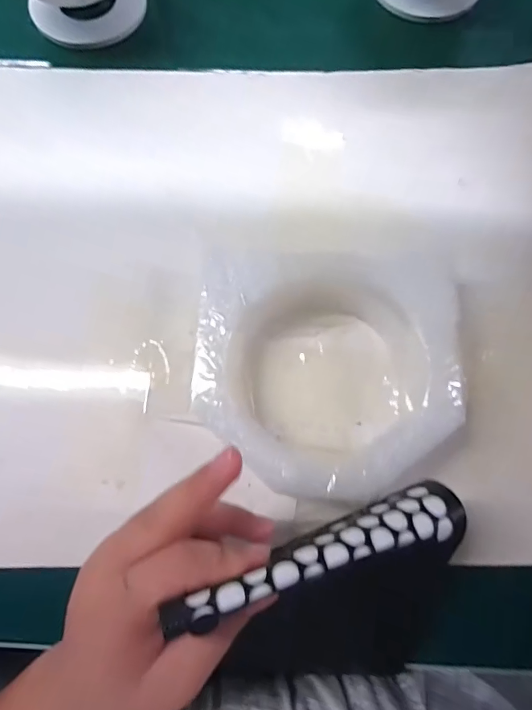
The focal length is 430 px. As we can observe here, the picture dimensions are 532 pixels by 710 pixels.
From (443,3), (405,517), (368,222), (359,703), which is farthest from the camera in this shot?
(443,3)

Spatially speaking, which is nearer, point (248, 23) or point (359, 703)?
point (359, 703)

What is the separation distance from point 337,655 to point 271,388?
189 mm

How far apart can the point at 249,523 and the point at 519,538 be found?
0.16 metres

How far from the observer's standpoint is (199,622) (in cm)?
14.8

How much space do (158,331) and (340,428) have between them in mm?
132

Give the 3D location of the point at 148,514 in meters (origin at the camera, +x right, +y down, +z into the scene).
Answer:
(-0.046, 0.063, 0.167)

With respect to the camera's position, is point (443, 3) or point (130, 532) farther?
point (443, 3)

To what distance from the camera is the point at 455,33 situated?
0.38m

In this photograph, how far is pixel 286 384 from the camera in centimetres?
26.7

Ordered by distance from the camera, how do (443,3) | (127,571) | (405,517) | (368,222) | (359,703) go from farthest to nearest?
(443,3), (368,222), (359,703), (405,517), (127,571)

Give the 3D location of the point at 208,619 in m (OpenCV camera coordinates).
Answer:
(-0.020, 0.093, 0.150)

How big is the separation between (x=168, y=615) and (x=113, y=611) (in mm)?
25

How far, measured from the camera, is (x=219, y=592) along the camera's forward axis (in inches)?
6.06

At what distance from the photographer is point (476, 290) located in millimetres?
281

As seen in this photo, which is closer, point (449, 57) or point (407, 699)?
point (407, 699)

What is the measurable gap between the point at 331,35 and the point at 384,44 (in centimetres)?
4.9

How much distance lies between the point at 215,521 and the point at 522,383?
19.8 cm

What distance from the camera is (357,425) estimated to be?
26.1cm

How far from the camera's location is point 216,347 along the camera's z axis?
0.775ft

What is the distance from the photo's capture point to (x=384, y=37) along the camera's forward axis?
1.246 feet

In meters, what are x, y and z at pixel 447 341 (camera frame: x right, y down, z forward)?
(0.101, -0.007, 0.236)

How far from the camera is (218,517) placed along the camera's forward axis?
193 mm
